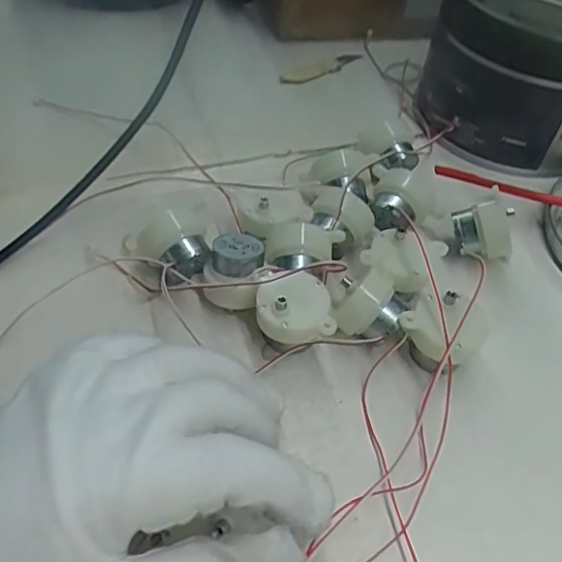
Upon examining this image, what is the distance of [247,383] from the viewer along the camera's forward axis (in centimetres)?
21.6

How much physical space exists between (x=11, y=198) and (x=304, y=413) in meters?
0.198

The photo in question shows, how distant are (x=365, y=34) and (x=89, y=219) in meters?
0.281

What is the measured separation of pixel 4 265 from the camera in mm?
281

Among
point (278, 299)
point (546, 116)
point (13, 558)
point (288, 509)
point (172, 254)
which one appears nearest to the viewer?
point (13, 558)

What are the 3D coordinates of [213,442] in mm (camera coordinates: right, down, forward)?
(-21, 50, 180)

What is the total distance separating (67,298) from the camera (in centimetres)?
26.5

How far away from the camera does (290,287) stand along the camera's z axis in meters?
0.250

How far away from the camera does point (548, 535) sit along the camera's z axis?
0.218 m

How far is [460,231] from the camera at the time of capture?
0.973 feet

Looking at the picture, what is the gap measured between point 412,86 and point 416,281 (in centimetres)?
21.0

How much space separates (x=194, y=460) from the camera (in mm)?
174

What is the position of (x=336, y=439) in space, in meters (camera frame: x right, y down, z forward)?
(0.023, 0.065, 0.240)

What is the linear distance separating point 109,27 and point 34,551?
414 mm

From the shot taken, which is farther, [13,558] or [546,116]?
[546,116]

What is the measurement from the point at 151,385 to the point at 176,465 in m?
0.034

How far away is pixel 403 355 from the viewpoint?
0.264 meters

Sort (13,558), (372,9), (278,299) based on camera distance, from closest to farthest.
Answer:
(13,558) → (278,299) → (372,9)

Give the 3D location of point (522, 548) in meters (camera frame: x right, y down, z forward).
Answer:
(0.089, 0.099, 0.215)

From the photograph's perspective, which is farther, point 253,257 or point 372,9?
point 372,9

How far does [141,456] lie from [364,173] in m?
0.203

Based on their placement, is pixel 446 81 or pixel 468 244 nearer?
pixel 468 244

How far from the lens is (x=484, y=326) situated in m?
0.252
